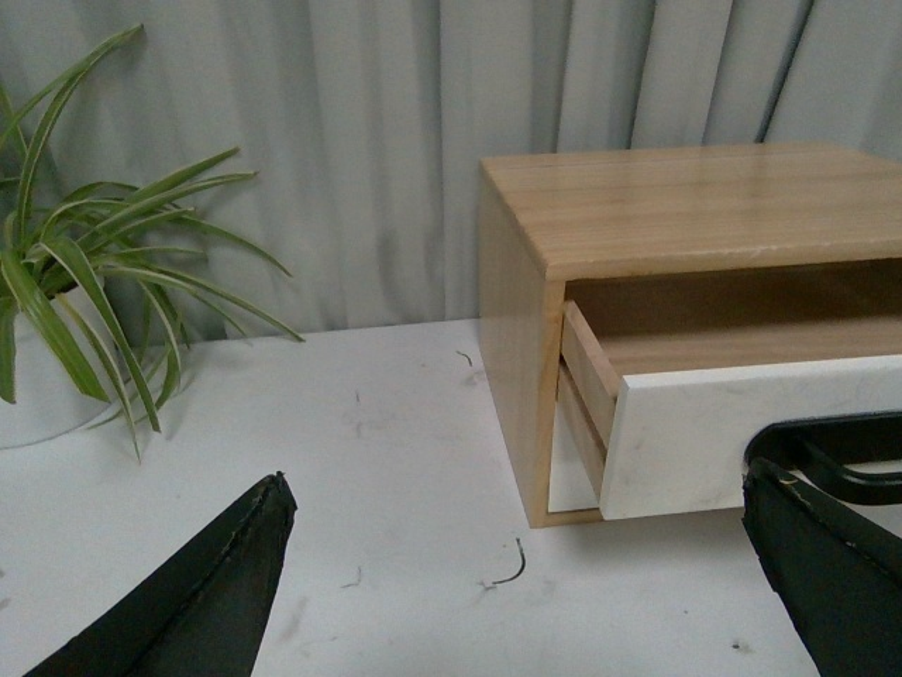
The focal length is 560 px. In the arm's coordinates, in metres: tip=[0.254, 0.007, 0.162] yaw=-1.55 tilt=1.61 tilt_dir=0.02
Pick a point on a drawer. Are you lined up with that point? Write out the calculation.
Drawer: at (691, 437)
Going straight down, the gripper lands: below the picture
Offset right in the picture ≈ 0.096 m
Offset up in the picture ≈ 0.113 m
Picture right, in the arm's axes = (cos(yaw), sin(yaw)) = (cos(-1.55), sin(-1.55)) = (0.021, -1.000)
Picture up, in the arm's axes = (-sin(yaw), cos(yaw)) = (1.000, 0.021)
Move = offset right * picture right + offset up * picture up = 0.096 * (0.021, -1.000) + 0.113 * (1.000, 0.021) = (0.115, -0.094) m
Goal = tip + move = (0.254, 0.007) + (0.115, -0.094) = (0.369, -0.087) m
Distance to move = sqrt(0.115^2 + (-0.094)^2) = 0.149 m
Lined up (within 0.02 m)? 0.149 >= 0.02, so no
